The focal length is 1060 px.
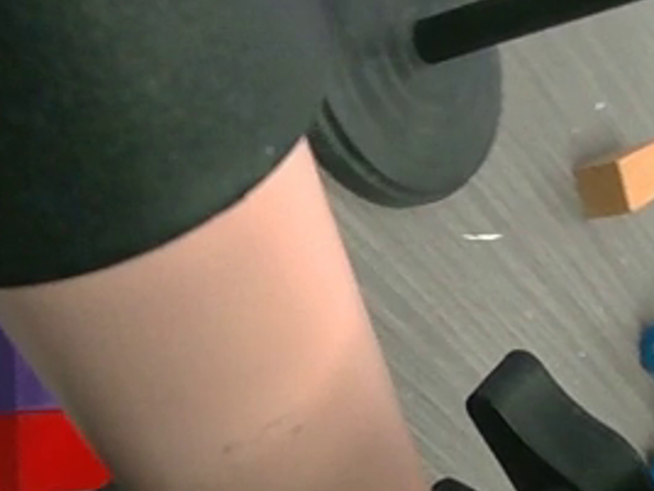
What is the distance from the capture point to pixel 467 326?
0.410 metres

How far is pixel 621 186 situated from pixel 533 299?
0.071 meters

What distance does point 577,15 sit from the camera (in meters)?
0.352

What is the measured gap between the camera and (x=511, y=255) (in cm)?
43.6

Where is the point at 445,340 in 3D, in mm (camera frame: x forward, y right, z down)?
(398, 46, 36)

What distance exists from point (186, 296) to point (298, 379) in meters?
0.012

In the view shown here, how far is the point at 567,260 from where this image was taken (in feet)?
1.527

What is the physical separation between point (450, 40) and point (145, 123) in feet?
1.080

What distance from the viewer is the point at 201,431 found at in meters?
0.073

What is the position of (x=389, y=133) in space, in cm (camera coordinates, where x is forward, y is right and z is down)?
(37.1, 2.3, -3.9)

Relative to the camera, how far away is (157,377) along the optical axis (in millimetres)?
70

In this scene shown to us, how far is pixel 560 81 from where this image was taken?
484 mm

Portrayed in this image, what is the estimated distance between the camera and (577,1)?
0.346 metres

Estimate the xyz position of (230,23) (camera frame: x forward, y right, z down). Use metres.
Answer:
(0.062, -0.005, -0.012)

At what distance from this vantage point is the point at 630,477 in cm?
12.4
